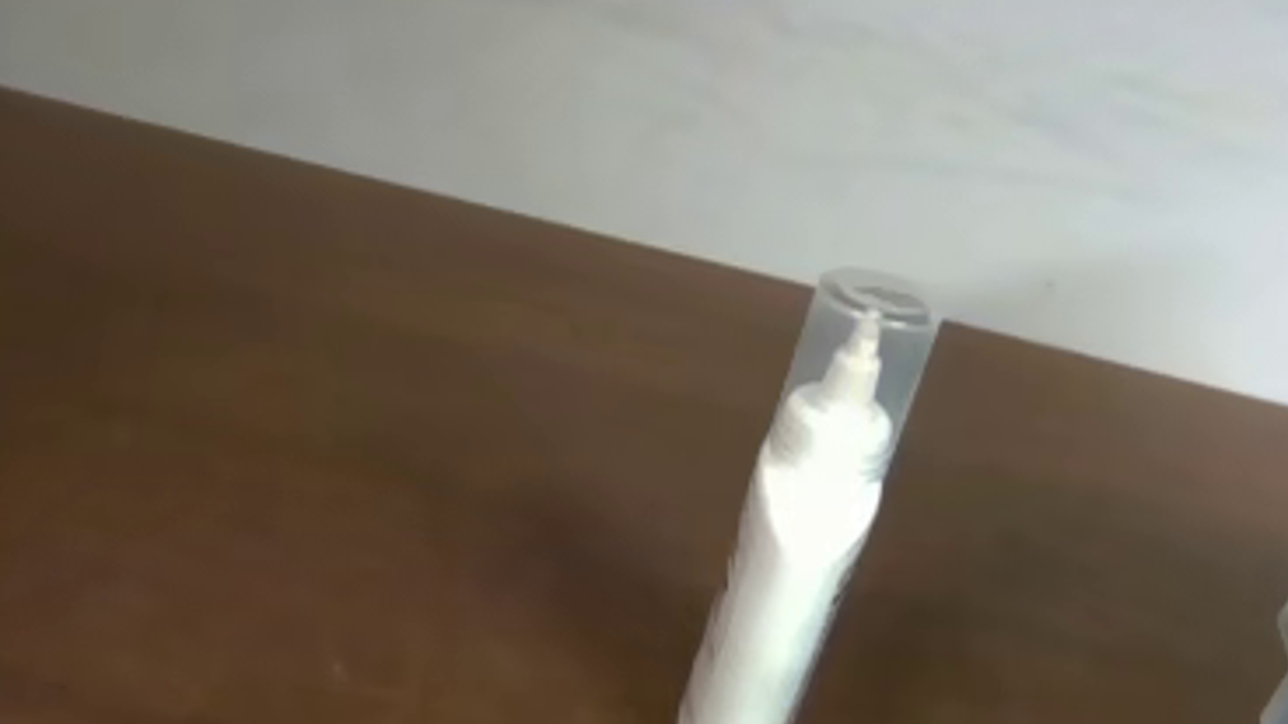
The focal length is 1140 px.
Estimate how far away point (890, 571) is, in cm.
42.0
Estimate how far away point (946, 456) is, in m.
0.503
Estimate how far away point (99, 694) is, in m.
0.296
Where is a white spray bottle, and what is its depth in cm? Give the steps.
Location: (873, 327)
Edge pixels: (744, 515), (856, 553)
Size in pixels = √((856 − 744)² + (553 − 515)²) = 118 px
Real size ≈ 2.8 cm
Depth = focal length × real size / size in pixels = 1140 × 2.8 / 118 = 27.1 cm
